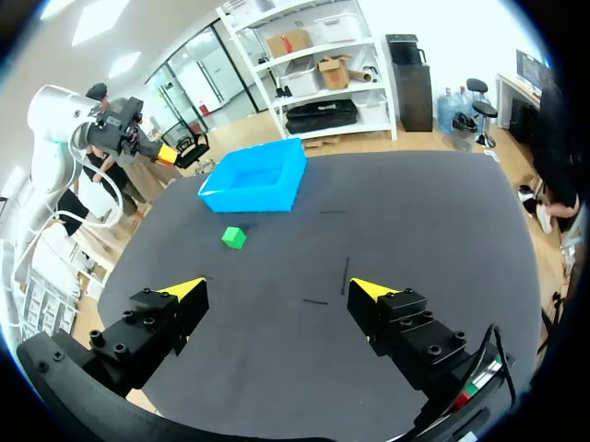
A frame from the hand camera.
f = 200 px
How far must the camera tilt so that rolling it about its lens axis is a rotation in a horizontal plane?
43°
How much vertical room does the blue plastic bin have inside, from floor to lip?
71 millimeters
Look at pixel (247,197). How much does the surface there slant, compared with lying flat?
86°
